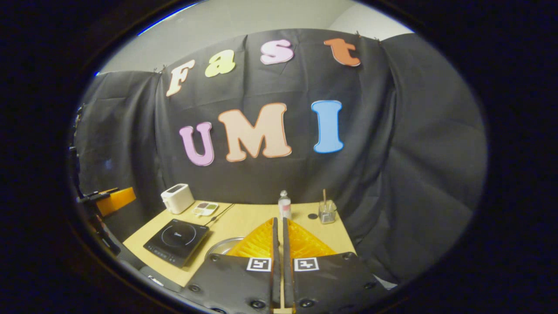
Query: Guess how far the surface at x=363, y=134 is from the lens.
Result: Depth: 65.2cm.
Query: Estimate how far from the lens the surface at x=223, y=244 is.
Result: That's 43.6cm.
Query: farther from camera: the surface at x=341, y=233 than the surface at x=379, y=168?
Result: no
